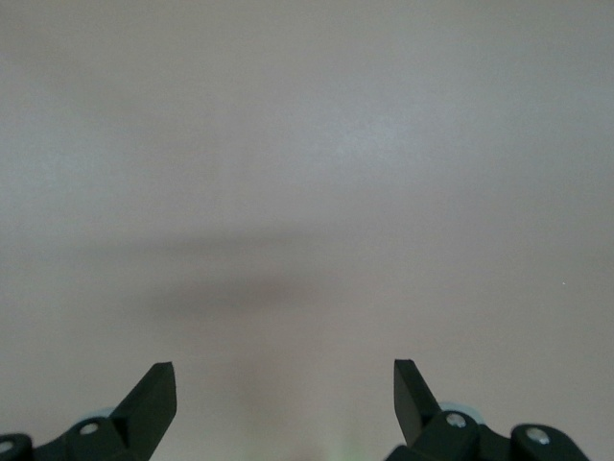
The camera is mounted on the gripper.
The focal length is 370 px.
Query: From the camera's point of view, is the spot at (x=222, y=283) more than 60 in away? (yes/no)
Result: no
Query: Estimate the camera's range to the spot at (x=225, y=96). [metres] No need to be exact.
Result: 0.59 m
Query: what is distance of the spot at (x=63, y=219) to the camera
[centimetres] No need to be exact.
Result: 63 cm
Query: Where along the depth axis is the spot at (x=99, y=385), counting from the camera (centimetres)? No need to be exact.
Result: 67 cm
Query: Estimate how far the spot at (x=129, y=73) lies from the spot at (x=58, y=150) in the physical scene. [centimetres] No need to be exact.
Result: 17 cm
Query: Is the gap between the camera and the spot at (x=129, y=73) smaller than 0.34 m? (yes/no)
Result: no
